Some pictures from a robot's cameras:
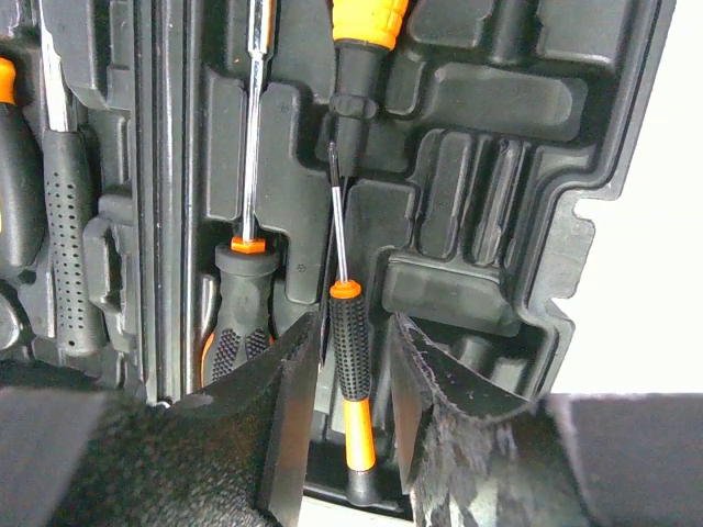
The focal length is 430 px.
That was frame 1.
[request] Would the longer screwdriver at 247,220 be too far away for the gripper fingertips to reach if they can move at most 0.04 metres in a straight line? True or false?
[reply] True.
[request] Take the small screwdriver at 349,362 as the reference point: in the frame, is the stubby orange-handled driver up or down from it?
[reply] up
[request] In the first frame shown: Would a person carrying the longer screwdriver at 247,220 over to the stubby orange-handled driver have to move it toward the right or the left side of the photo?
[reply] right
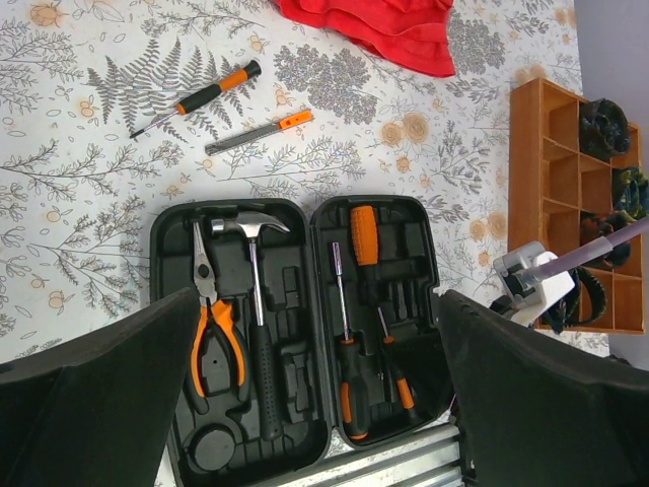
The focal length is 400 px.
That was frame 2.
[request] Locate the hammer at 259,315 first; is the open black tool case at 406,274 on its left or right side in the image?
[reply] right
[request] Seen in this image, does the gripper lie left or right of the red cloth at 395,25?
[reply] left
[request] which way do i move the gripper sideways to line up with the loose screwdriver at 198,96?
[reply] left
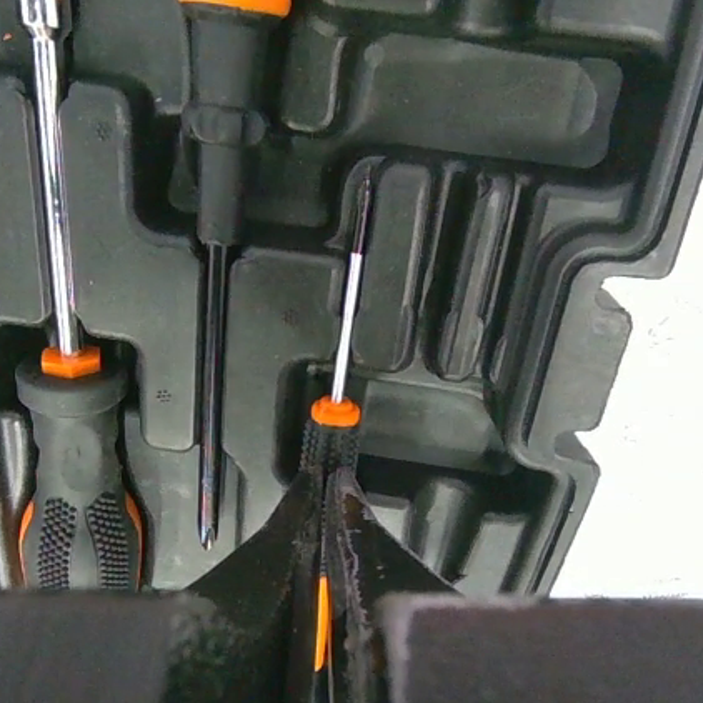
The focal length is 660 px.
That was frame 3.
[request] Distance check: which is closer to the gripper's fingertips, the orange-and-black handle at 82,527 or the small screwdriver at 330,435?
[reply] small screwdriver
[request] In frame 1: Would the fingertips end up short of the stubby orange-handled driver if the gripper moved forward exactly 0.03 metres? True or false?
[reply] True.
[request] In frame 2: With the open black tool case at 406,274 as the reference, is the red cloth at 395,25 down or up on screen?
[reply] up
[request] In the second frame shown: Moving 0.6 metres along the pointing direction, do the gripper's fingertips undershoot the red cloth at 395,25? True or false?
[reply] False.
